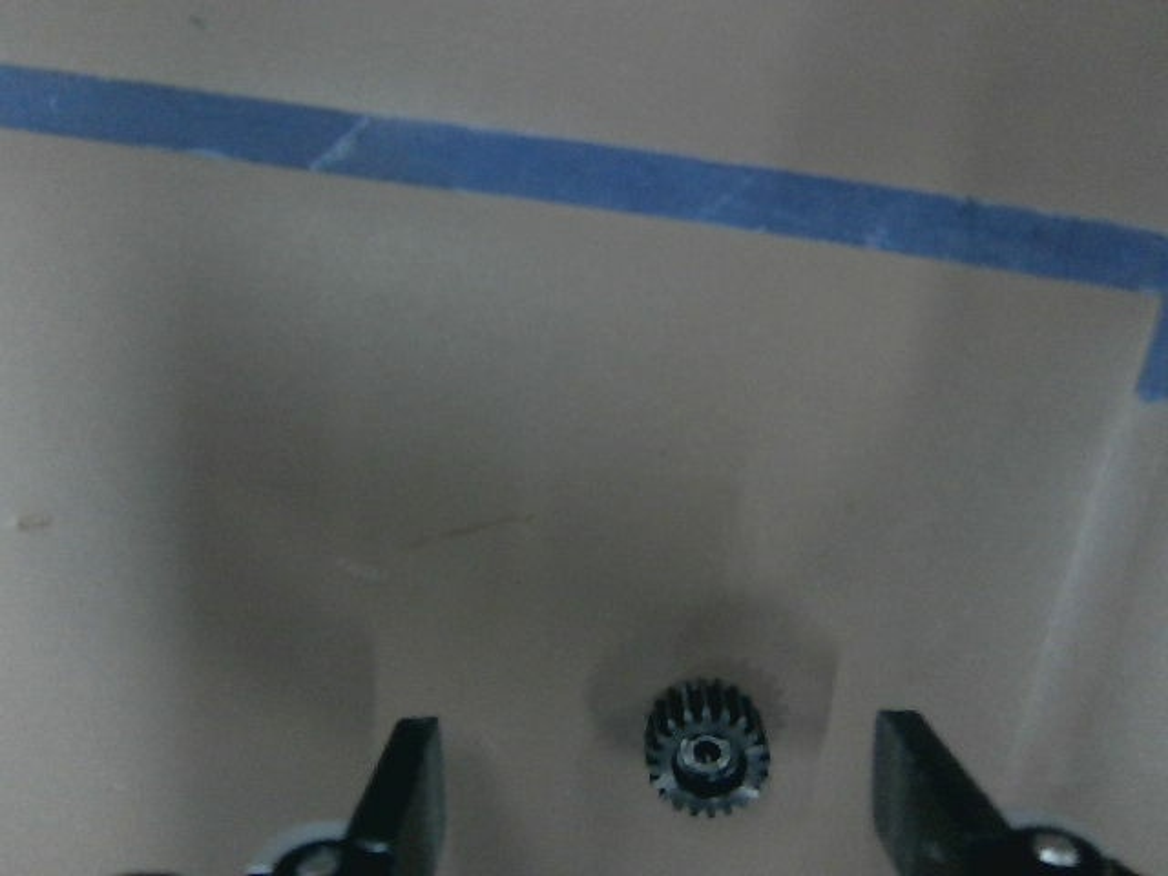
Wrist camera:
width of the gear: 2 centimeters
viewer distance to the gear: 15 centimeters
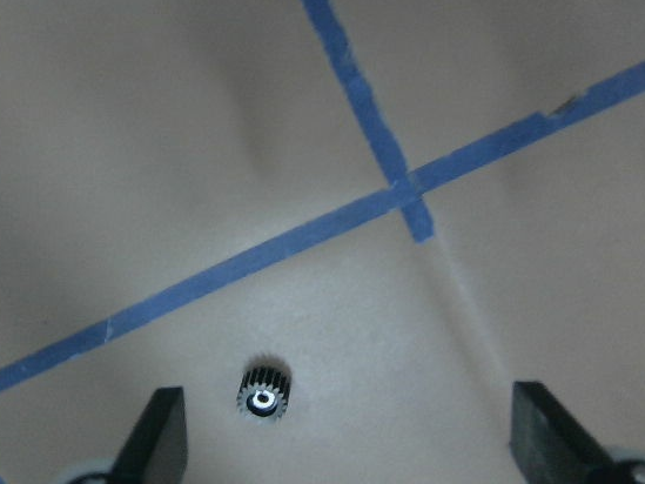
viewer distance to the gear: 23 centimeters
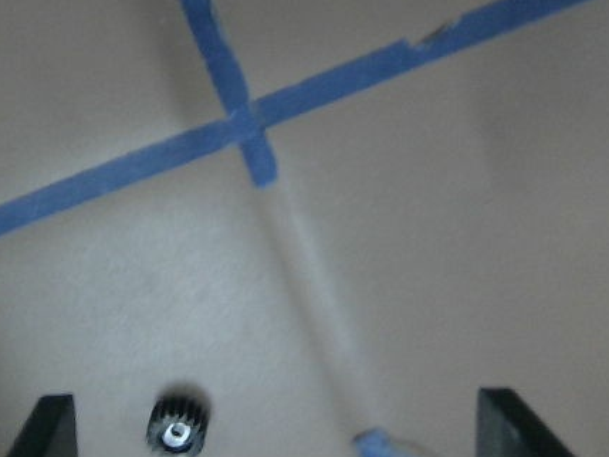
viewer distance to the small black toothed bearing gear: 24 centimeters
